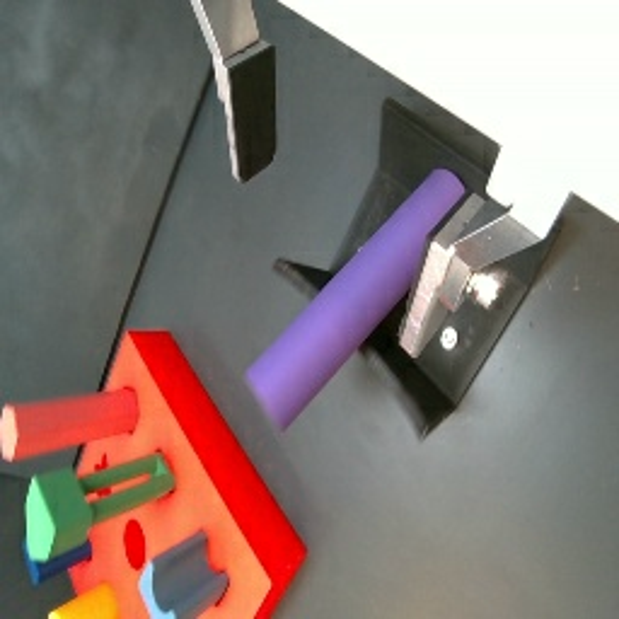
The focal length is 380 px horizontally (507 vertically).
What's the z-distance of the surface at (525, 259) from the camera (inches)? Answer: That's 8.6 inches.
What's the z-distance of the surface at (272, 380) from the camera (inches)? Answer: That's 7.6 inches.
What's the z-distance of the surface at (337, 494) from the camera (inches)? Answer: That's 11.8 inches.
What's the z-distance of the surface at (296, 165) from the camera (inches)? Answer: That's 12.9 inches.
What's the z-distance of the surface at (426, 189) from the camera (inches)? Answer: That's 8.8 inches.
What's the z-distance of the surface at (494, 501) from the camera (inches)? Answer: That's 9.4 inches.
